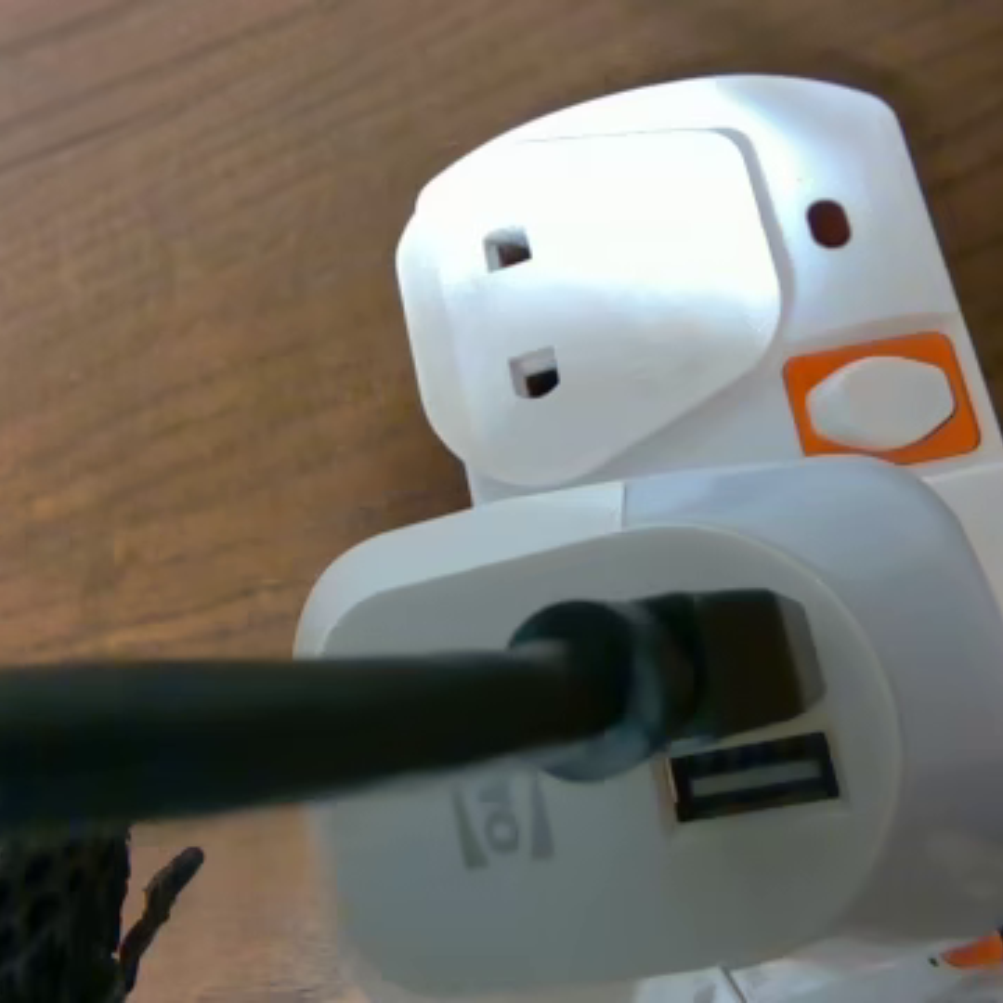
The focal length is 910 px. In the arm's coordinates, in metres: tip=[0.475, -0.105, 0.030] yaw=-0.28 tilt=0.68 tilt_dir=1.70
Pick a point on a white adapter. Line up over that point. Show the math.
White adapter: at (656, 739)
Where the gripper would land: (504, 829)
Offset right in the picture: about 0.024 m
Offset up in the picture: about 0.013 m
Picture right, in the arm's axes = (cos(yaw), sin(yaw)) = (cos(-0.28), sin(-0.28)) = (0.961, -0.276)
Picture up, in the arm's axes = (-sin(yaw), cos(yaw)) = (0.276, 0.961)
Move = offset right * picture right + offset up * picture up = 0.024 * (0.961, -0.276) + 0.013 * (0.276, 0.961) = (0.027, 0.006) m
New position = tip + move = (0.475, -0.105) + (0.027, 0.006) = (0.502, -0.099) m
Distance to move = sqrt(0.027^2 + 0.006^2) = 0.028 m
Lined up before moving (within 0.02 m)? 0.028 >= 0.02, so no
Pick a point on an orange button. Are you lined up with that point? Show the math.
Orange button: at (881, 405)
Where the gripper would land: (504, 829)
Offset right in the picture: about 0.042 m
Offset up in the picture: about 0.047 m
Picture right, in the arm's axes = (cos(yaw), sin(yaw)) = (cos(-0.28), sin(-0.28)) = (0.961, -0.276)
Picture up, in the arm's axes = (-sin(yaw), cos(yaw)) = (0.276, 0.961)
Move = offset right * picture right + offset up * picture up = 0.042 * (0.961, -0.276) + 0.047 * (0.276, 0.961) = (0.053, 0.034) m
New position = tip + move = (0.475, -0.105) + (0.053, 0.034) = (0.528, -0.071) m
Distance to move = sqrt(0.053^2 + 0.034^2) = 0.063 m
Lined up (within 0.02 m)? 0.063 >= 0.02, so no
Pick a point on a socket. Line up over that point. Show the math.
Socket: at (597, 252)
Where the gripper would land: (504, 829)
Offset right in the picture: about 0.009 m
Offset up in the picture: about 0.068 m
Picture right, in the arm's axes = (cos(yaw), sin(yaw)) = (cos(-0.28), sin(-0.28)) = (0.961, -0.276)
Picture up, in the arm's axes = (-sin(yaw), cos(yaw)) = (0.276, 0.961)
Move = offset right * picture right + offset up * picture up = 0.009 * (0.961, -0.276) + 0.068 * (0.276, 0.961) = (0.027, 0.063) m
New position = tip + move = (0.475, -0.105) + (0.027, 0.063) = (0.502, -0.042) m
Distance to move = sqrt(0.027^2 + 0.063^2) = 0.069 m
Lined up before moving (within 0.02 m)? 0.069 >= 0.02, so no
